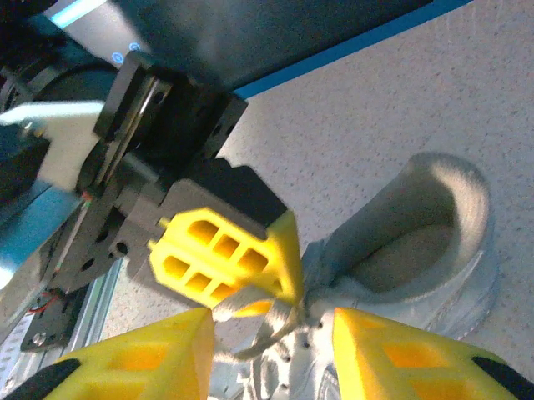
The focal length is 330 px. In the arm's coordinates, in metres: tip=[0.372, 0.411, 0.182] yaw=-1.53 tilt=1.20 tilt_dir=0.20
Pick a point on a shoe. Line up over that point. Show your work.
Shoe: at (410, 262)
Going straight down, the gripper lands: below the image
Offset right in the image ≈ 0.048 m
Offset up in the image ≈ 0.078 m
Image right, in the arm's axes = (cos(yaw), sin(yaw)) = (cos(-1.53), sin(-1.53)) = (0.041, -0.999)
Image up, in the arm's axes = (-sin(yaw), cos(yaw)) = (0.999, 0.041)
Move = offset right × image right + offset up × image up = 0.048 × (0.041, -0.999) + 0.078 × (0.999, 0.041) = (0.080, -0.045) m
New position = tip + move = (0.372, 0.411) + (0.080, -0.045) = (0.452, 0.366) m
Length of the move = √(0.080² + (-0.045)²) = 0.092 m
Lined up before moving (within 0.02 m)? 0.092 ≥ 0.02, so no
